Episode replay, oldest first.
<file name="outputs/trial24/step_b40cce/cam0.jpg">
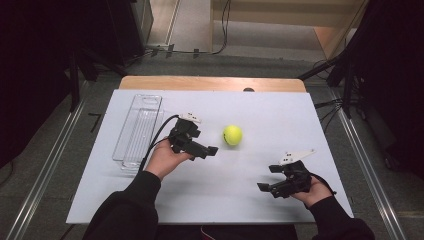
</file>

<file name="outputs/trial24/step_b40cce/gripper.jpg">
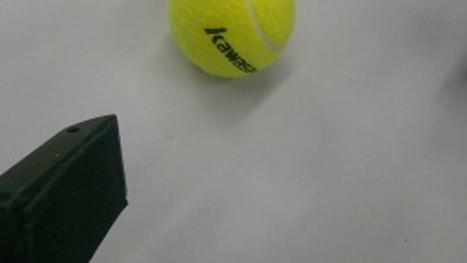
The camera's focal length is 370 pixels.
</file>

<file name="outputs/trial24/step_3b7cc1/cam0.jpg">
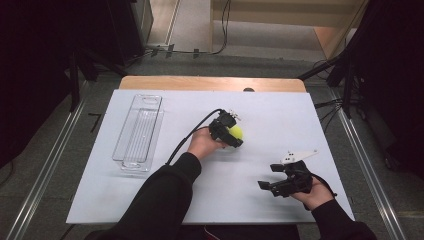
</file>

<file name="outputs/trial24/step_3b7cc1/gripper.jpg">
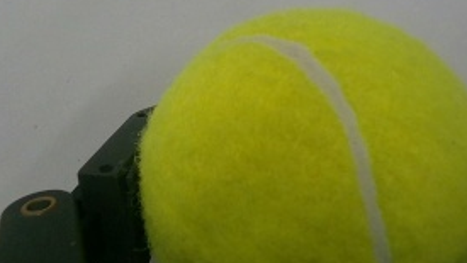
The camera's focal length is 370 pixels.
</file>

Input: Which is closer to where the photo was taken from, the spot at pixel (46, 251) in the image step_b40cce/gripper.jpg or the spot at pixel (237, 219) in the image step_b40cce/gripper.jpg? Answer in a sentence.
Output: Looking at the spot at pixel (46, 251) in the image step_b40cce/gripper.jpg and the spot at pixel (237, 219) in the image step_b40cce/gripper.jpg, what sits nearer the lens is the spot at pixel (46, 251) in the image step_b40cce/gripper.jpg.
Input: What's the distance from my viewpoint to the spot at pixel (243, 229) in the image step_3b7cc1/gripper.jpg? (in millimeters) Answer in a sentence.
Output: The camera is separated from the spot at pixel (243, 229) in the image step_3b7cc1/gripper.jpg by 42mm.
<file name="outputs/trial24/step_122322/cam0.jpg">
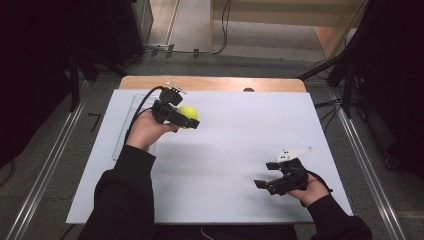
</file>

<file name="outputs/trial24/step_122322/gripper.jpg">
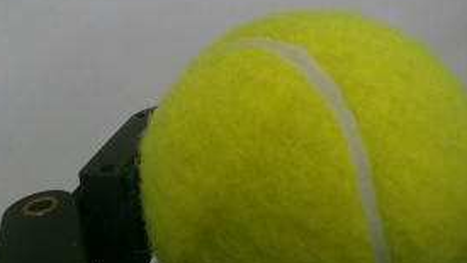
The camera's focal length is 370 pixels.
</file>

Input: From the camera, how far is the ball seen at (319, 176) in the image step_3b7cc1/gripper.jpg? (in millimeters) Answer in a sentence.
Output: From the lens, the ball seen at (319, 176) in the image step_3b7cc1/gripper.jpg is about 40mm away.
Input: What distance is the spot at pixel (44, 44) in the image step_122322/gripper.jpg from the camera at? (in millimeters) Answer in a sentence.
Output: The spot at pixel (44, 44) in the image step_122322/gripper.jpg lies at roughly 234mm from the camera.
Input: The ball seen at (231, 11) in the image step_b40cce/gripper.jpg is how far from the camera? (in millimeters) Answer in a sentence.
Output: Measured from the camera, the ball seen at (231, 11) in the image step_b40cce/gripper.jpg is 163mm away.
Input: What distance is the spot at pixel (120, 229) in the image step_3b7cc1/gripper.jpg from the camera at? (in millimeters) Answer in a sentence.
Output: In camera coordinates, the spot at pixel (120, 229) in the image step_3b7cc1/gripper.jpg has a depth of 76mm.
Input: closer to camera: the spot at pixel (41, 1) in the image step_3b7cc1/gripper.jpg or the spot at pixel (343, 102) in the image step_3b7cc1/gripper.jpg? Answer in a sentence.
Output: The nearer to the camera, of the spot at pixel (41, 1) in the image step_3b7cc1/gripper.jpg and the spot at pixel (343, 102) in the image step_3b7cc1/gripper.jpg, is the spot at pixel (343, 102) in the image step_3b7cc1/gripper.jpg.
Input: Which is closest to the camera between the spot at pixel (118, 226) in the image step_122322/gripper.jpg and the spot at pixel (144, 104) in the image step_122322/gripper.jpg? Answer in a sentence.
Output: The nearer to the camera, of the spot at pixel (118, 226) in the image step_122322/gripper.jpg and the spot at pixel (144, 104) in the image step_122322/gripper.jpg, is the spot at pixel (118, 226) in the image step_122322/gripper.jpg.
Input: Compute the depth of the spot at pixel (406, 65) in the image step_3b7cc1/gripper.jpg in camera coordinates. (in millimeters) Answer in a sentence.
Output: The camera depth at the spot at pixel (406, 65) in the image step_3b7cc1/gripper.jpg is 46mm.
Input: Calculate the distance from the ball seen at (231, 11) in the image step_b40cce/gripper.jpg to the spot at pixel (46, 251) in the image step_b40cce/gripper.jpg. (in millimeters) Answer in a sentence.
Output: Between the ball seen at (231, 11) in the image step_b40cce/gripper.jpg and the spot at pixel (46, 251) in the image step_b40cce/gripper.jpg, the distance is 126mm.
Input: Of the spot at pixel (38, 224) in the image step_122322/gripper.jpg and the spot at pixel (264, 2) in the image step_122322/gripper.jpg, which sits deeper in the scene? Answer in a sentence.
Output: For the spot at pixel (38, 224) in the image step_122322/gripper.jpg versus the spot at pixel (264, 2) in the image step_122322/gripper.jpg, the deeper object is the spot at pixel (264, 2) in the image step_122322/gripper.jpg.
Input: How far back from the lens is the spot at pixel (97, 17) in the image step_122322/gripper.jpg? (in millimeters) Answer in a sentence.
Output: The spot at pixel (97, 17) in the image step_122322/gripper.jpg lies at roughly 243mm from the camera.
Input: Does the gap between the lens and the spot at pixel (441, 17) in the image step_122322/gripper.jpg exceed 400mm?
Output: No
